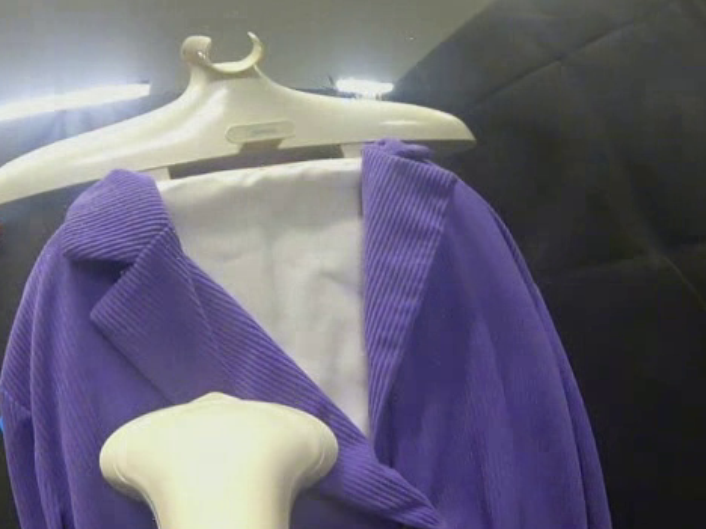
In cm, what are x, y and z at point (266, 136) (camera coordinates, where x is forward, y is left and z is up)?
(34.7, 5.7, 10.9)

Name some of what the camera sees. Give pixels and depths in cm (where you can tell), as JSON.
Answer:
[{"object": "white hanger", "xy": [224, 119]}, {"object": "purple corduroy jacket", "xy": [450, 428], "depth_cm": 27.9}]

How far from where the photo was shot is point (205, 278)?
10.57 inches

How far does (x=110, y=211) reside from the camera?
0.26m

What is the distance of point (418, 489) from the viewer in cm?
25.4

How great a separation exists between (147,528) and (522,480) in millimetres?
236

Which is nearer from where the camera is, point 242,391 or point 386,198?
point 242,391

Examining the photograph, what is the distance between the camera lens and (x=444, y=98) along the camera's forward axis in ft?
3.37

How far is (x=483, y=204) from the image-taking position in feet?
1.19

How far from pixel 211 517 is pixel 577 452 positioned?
28.9 cm

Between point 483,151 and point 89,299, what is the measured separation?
2.816 ft

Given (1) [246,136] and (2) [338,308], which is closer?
(2) [338,308]

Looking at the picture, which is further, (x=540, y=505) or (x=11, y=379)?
(x=540, y=505)

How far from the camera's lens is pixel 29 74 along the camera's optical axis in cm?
190.6

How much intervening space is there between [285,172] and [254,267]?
0.08 m

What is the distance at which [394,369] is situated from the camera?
268 mm

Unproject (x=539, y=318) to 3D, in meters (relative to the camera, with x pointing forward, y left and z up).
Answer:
(0.341, -0.136, -0.037)

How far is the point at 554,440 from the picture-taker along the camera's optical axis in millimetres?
303
